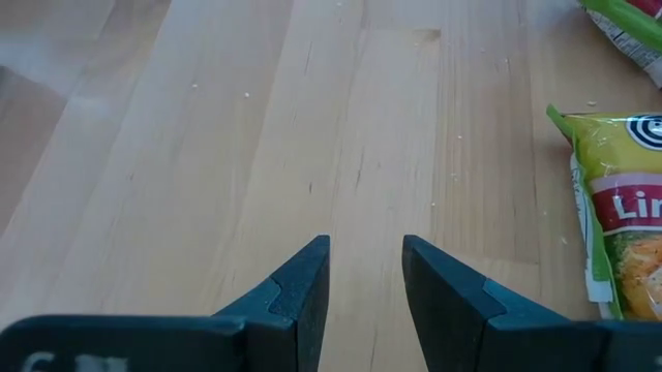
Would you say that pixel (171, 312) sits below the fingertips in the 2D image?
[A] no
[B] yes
B
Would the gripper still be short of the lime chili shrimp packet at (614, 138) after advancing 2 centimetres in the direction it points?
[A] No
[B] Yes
B
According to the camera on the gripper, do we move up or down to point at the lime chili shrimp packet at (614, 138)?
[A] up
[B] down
A
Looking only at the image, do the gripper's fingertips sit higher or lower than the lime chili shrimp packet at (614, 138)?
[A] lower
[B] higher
A
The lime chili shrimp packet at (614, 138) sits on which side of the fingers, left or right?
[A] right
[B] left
A
